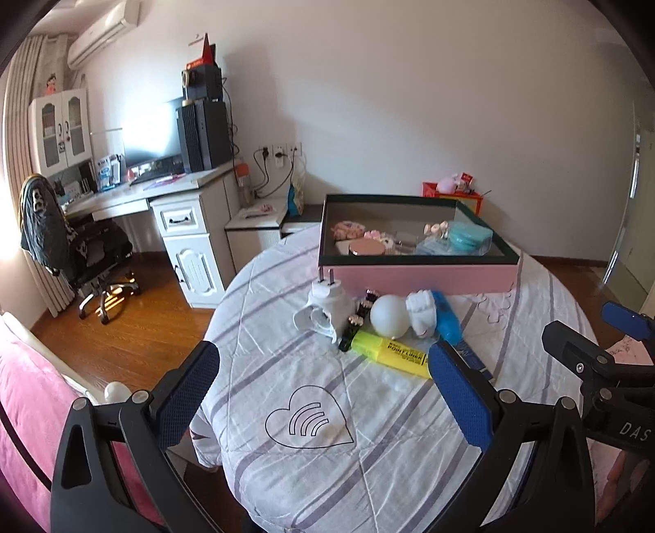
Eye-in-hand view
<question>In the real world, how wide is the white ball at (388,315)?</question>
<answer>around 4 cm</answer>
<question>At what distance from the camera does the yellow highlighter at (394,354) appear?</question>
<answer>around 22 cm</answer>
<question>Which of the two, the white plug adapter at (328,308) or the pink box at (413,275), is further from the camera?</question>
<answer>the pink box</answer>
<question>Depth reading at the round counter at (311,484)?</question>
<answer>around 13 cm</answer>
